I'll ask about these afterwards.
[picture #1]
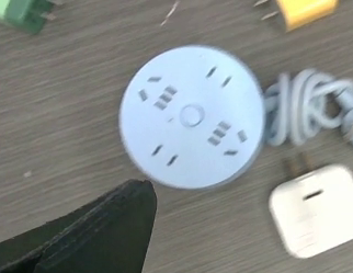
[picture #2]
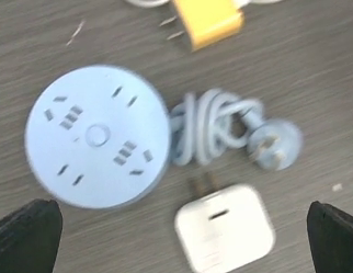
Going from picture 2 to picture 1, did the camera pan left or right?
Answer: Left.
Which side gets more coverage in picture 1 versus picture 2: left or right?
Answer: Left.
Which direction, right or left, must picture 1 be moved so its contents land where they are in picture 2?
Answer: Left.
